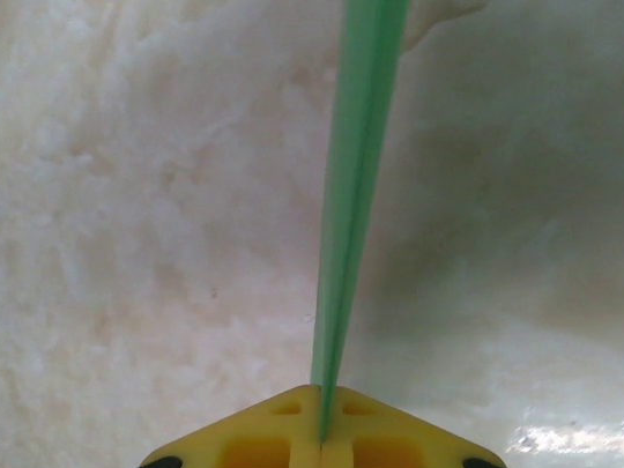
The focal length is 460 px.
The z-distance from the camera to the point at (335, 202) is 19 centimeters.
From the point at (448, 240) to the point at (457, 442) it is 10 centimeters.
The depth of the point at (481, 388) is 16 centimeters.
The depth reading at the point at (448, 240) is 16 centimeters.
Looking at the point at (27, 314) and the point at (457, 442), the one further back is the point at (27, 314).
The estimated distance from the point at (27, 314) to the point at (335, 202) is 30 centimeters.
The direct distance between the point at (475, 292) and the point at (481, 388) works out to 3 centimeters.
